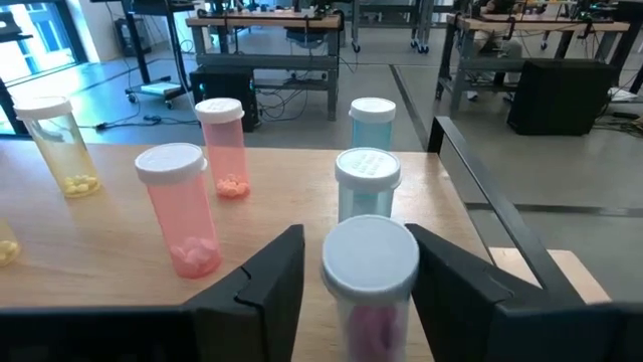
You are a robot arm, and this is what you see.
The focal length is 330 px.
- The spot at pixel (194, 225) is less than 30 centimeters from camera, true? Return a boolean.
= true
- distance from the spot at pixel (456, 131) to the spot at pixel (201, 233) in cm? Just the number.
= 18.5
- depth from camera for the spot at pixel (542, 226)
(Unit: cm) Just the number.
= 176.6
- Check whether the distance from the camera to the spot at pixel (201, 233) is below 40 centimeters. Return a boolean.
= true
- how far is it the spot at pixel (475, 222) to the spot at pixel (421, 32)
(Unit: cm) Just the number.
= 571.1
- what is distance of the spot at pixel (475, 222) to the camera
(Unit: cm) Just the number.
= 20.1
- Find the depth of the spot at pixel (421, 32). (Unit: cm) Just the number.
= 518.6
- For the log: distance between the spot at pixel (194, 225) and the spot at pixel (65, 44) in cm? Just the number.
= 559.1
